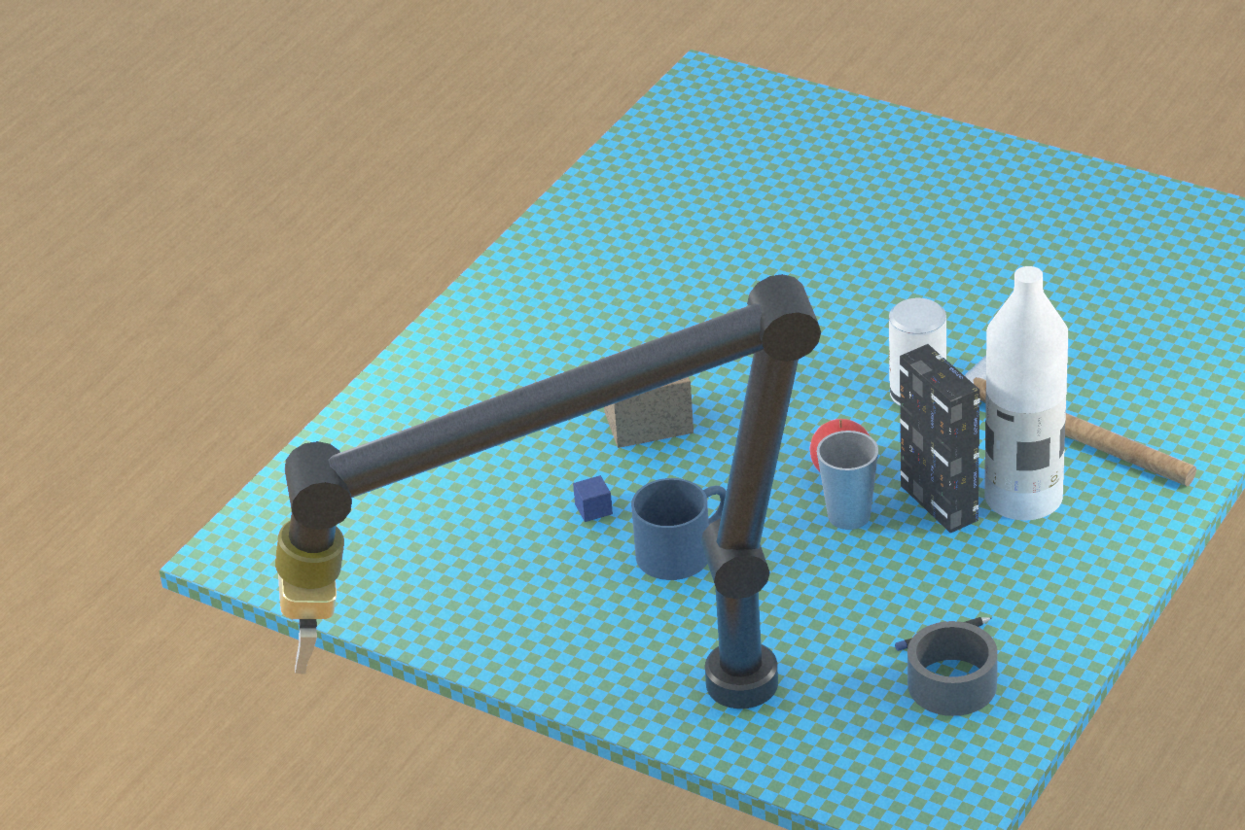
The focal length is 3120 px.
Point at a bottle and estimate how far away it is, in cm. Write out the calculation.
Location: (1025, 402)
Opposite edges: (986, 392), (1065, 393)
Size in the image = √((1065 - 986)² + (393 - 392)²) = 79 px
Actual size ≈ 8.5 cm
Depth = focal length × actual size / size in the image = 3120 × 8.5 / 79 = 335.7 cm
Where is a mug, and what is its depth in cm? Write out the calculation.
Location: (672, 527)
Opposite edges: (663, 578), (682, 479)
Size in the image = √((682 - 663)² + (578 - 479)²) = 101 px
Actual size ≈ 11.4 cm
Depth = focal length × actual size / size in the image = 3120 × 11.4 / 101 = 352.2 cm
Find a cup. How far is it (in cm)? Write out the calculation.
Location: (848, 477)
Opposite edges: (847, 431), (847, 529)
Size in the image = 529 - 431 = 98 px
Actual size ≈ 11.0 cm
Depth = focal length × actual size / size in the image = 3120 × 11.0 / 98 = 350.2 cm
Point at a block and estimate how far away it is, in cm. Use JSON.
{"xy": [592, 499], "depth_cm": 353.3}
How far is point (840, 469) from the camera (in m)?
3.445
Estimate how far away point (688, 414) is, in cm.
364.1
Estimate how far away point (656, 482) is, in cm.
347.8
